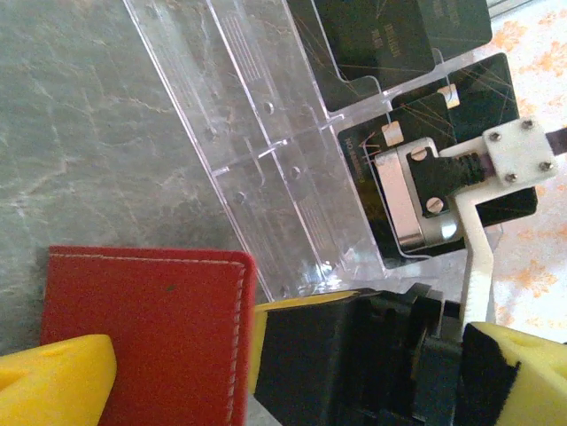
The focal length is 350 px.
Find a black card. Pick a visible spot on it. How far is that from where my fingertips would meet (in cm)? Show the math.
Where the fingertips would meet: at (283, 343), depth ≈ 9.4 cm
Black card: at (457, 24), depth ≈ 16.5 cm
Ahead = object depth − fingertip depth = 16.5 − 9.4 = 7.1 cm
Right of the fingertips ≈ 8.4 cm
Down from the fingertips ≈ -12.5 cm
Total distance = √(ahead² + right² + down²) = √(7.1² + 8.4² + (-12.5)²) = 16.6 cm
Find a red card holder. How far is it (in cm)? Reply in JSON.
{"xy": [172, 308], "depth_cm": 9.7}
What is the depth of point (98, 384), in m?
0.088
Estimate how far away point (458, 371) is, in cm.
9.1
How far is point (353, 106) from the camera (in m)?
0.179
